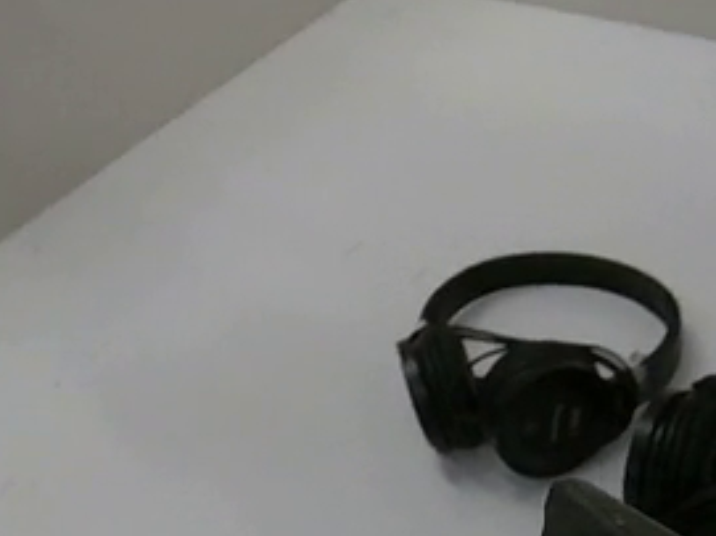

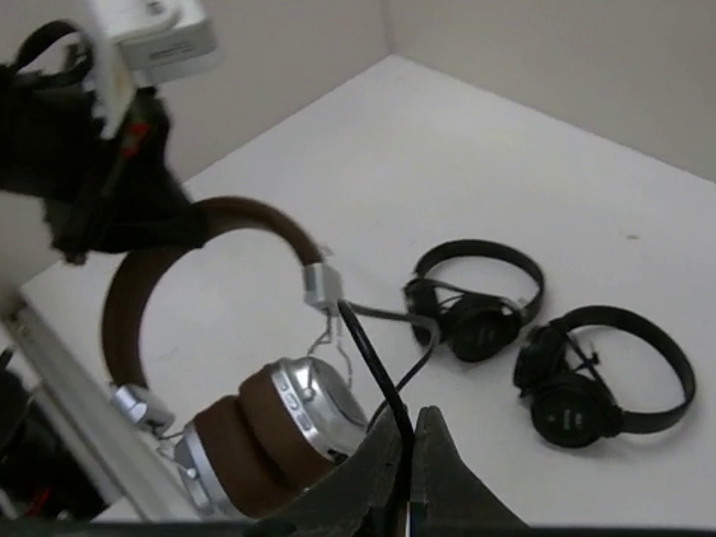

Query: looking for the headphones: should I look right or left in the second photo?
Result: right
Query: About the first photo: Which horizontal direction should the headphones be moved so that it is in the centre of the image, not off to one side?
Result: left
